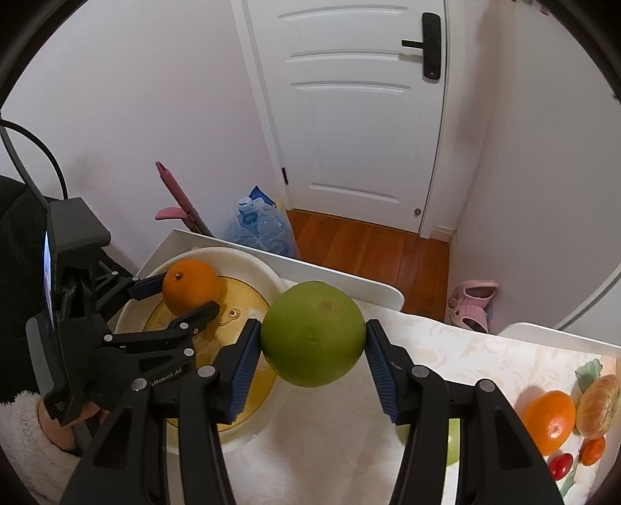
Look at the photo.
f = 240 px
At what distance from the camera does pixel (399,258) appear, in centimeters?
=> 113.6 centimeters
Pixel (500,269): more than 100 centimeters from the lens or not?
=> No
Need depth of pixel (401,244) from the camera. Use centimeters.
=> 118.1 centimeters
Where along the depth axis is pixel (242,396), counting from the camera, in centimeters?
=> 7.3 centimeters
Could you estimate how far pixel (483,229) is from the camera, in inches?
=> 26.1 inches
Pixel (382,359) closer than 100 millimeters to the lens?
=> Yes
